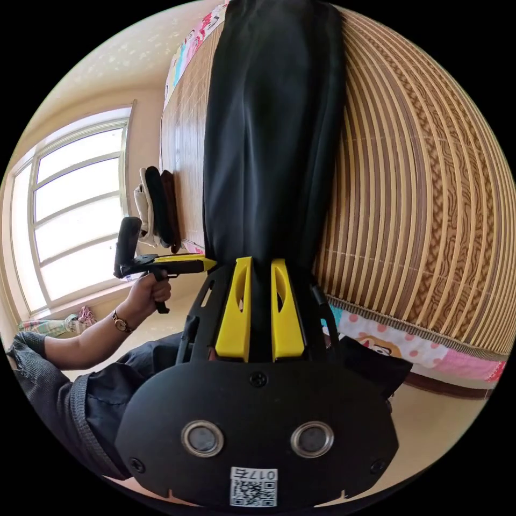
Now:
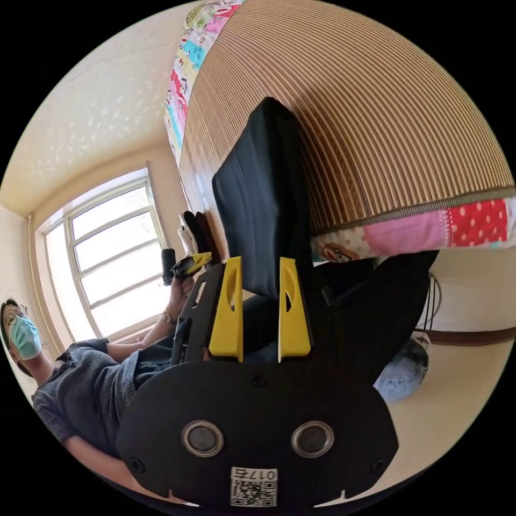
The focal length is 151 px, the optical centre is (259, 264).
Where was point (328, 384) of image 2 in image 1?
on the gripper
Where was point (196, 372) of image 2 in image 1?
on the gripper
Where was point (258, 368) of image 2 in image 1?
on the gripper
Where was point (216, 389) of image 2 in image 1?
on the gripper
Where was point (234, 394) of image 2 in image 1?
on the gripper
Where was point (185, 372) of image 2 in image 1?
on the gripper
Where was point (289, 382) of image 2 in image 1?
on the gripper
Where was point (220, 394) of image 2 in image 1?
on the gripper
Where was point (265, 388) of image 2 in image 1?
on the gripper
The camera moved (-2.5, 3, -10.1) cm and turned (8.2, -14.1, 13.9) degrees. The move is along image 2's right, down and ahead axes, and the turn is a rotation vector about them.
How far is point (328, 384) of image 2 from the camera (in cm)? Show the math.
Match in image 1: it moves with the camera, so can't triangulate
Estimated depth ≈ 4.1 cm
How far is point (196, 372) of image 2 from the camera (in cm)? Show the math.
Match in image 1: it moves with the camera, so can't triangulate
Estimated depth ≈ 4.5 cm
